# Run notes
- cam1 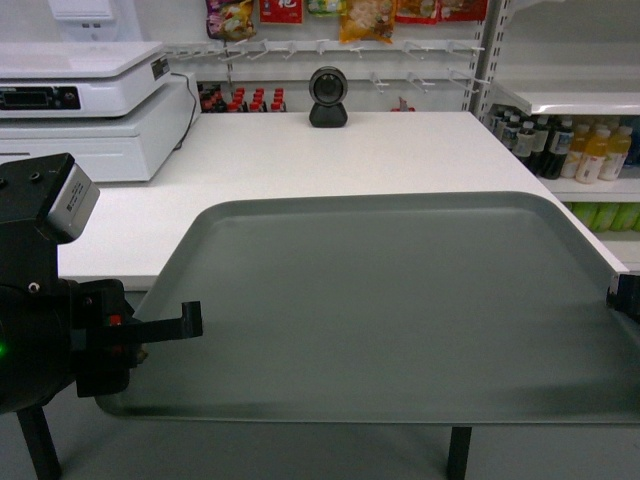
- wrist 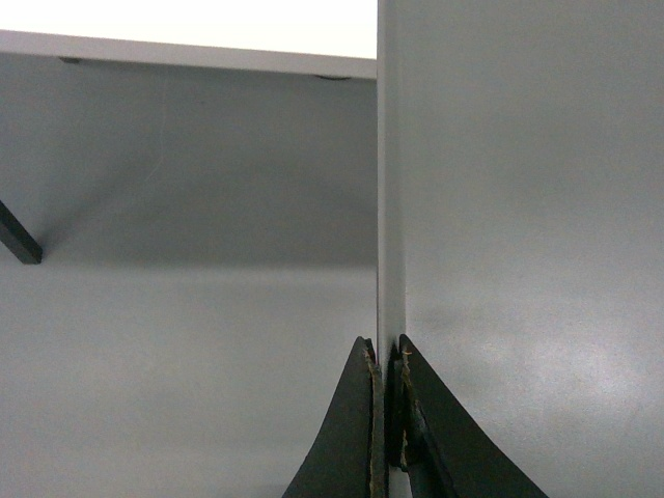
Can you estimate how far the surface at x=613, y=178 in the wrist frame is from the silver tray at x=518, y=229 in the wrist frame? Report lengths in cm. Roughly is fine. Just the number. 4
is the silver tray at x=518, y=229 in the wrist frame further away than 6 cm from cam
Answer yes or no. Yes
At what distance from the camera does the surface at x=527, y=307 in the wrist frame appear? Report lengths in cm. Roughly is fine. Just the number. 11
